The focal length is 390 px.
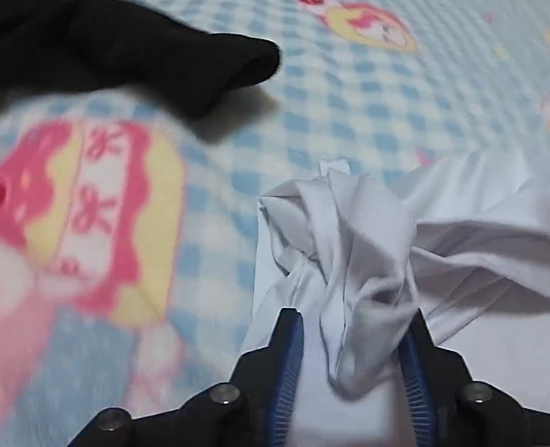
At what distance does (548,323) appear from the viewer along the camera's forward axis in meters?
0.140

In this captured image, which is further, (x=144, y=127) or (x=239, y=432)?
(x=144, y=127)

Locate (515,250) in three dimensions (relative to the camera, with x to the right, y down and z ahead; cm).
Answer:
(10.0, 1.2, 13.8)

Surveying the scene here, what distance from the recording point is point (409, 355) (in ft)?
0.316

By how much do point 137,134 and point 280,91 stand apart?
0.100 meters

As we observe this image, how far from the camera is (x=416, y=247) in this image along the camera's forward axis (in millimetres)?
129

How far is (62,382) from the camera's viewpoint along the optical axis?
0.098 meters

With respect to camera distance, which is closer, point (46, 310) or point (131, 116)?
point (46, 310)

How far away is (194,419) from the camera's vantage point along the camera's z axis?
0.072m

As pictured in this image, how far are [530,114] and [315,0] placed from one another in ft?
0.811

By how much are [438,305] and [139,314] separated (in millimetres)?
113

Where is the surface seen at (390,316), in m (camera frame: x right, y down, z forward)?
(0.032, 0.027, 0.105)

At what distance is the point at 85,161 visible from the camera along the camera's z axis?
0.169 metres

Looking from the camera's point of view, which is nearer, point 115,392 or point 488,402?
point 488,402

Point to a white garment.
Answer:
[545, 256]

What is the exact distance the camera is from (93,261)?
0.478ft

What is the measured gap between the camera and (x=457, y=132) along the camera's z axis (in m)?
0.250

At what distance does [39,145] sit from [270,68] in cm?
13.4
